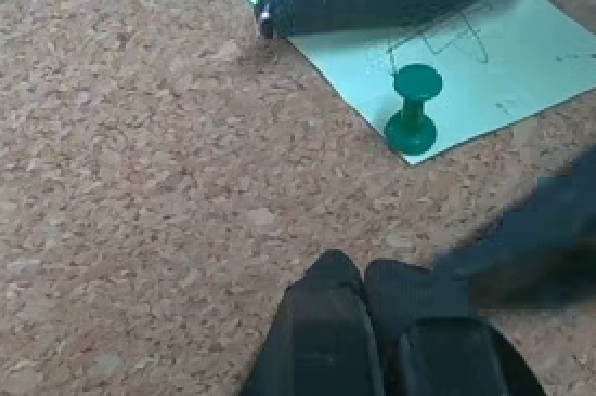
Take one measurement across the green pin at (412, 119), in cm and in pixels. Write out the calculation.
Physical span ≈ 1.3 cm
Edge pixels: (405, 154), (424, 66)
Apparent span = √((424 - 405)² + (154 - 66)²) = 90 px
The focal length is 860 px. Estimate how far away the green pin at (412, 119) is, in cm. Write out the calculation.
Distance = focal length × physical span / apparent span = 860 × 1.3 / 90 = 12.4 cm
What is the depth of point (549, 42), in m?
0.148
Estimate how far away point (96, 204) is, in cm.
11.4
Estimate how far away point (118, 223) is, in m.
0.112
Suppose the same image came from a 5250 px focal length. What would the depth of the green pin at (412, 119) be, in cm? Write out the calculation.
Distance = focal length × physical span / apparent span = 5250 × 1.3 / 90 = 75.8 cm
